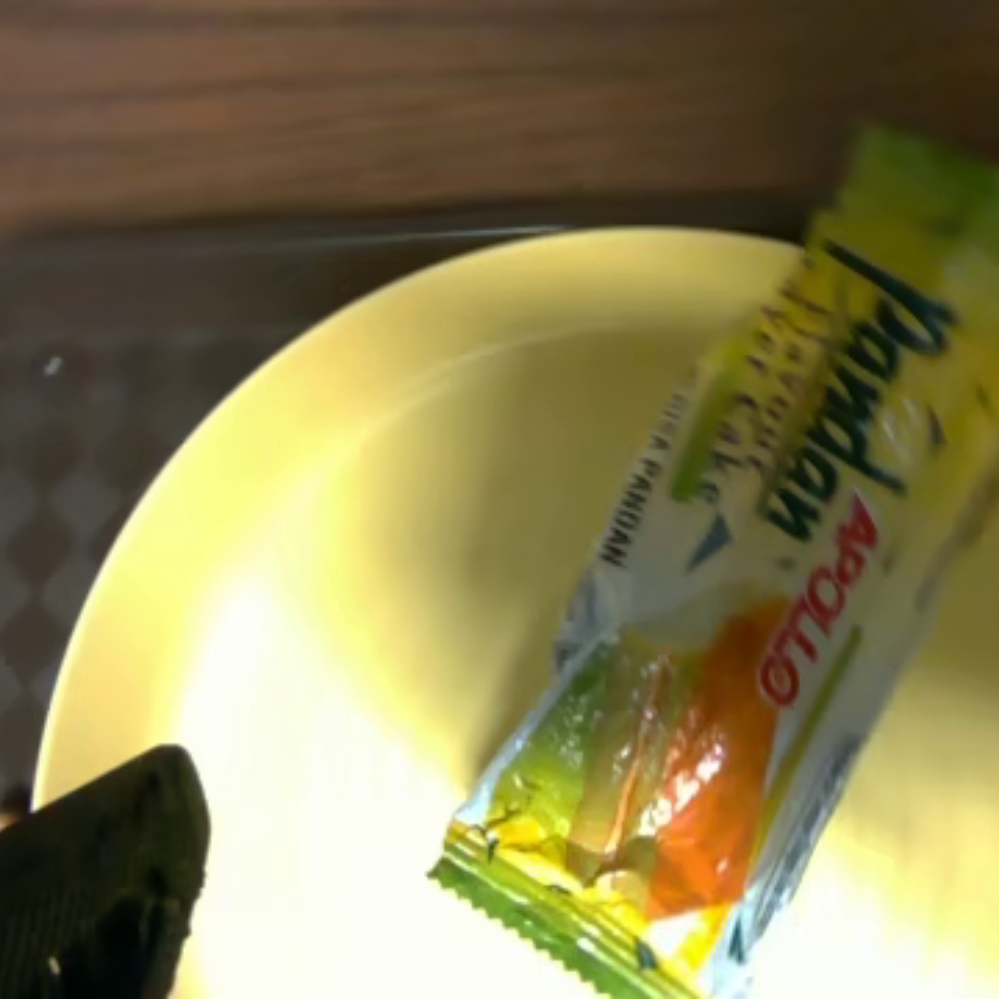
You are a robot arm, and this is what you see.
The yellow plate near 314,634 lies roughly 8.4 cm from the fingertips.
